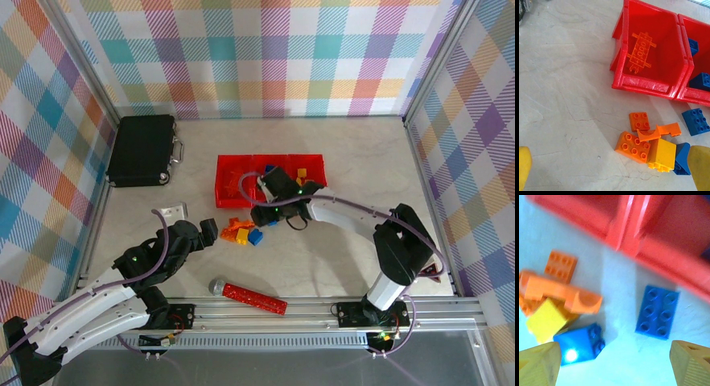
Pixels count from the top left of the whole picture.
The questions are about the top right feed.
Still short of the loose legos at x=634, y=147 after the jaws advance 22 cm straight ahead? No
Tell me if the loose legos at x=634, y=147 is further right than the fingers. Yes
